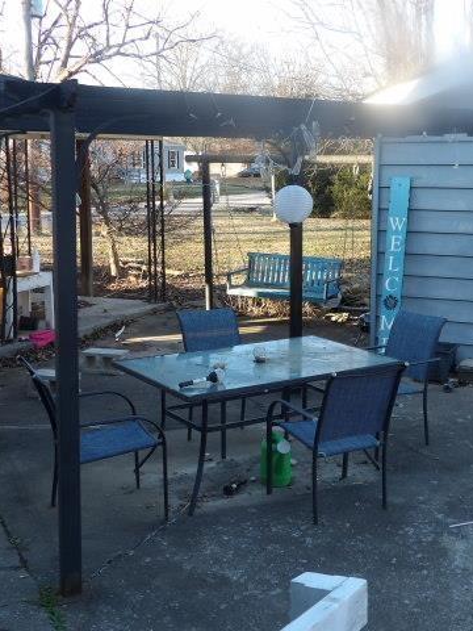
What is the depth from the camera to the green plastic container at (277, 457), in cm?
469.9
